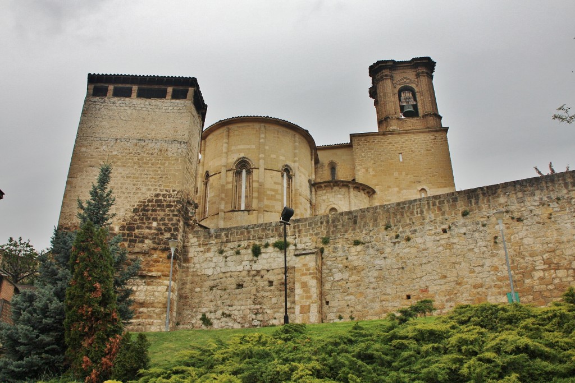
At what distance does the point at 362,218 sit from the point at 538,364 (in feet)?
32.0

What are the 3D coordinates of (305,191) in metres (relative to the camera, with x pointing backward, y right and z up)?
(-28.52, 1.00, 0.00)

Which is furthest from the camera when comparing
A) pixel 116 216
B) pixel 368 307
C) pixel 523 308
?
pixel 116 216

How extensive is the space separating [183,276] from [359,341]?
33.9ft

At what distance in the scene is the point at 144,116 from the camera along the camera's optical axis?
2212cm

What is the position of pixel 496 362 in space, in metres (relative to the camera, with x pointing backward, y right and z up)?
(-8.92, 3.59, -2.94)

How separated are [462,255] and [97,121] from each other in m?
15.6

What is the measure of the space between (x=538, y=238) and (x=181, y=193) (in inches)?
509

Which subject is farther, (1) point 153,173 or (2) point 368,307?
(1) point 153,173

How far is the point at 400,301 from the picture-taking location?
16391 mm

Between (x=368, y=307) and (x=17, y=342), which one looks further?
(x=368, y=307)

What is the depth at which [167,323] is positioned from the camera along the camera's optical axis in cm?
1770

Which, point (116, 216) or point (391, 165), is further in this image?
point (391, 165)

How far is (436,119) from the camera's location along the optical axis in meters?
35.7

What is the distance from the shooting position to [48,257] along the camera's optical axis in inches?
608

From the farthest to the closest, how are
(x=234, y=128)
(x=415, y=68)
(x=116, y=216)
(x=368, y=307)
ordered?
(x=415, y=68), (x=234, y=128), (x=116, y=216), (x=368, y=307)

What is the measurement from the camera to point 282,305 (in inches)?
704

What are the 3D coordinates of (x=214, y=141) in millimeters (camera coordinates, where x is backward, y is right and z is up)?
(-29281, -4102, 2819)

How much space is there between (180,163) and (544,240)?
44.6 ft

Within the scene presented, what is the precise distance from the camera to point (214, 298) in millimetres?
19109

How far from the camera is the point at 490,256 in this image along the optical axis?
15.6 meters

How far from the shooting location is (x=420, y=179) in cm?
3158

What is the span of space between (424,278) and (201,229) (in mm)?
9262
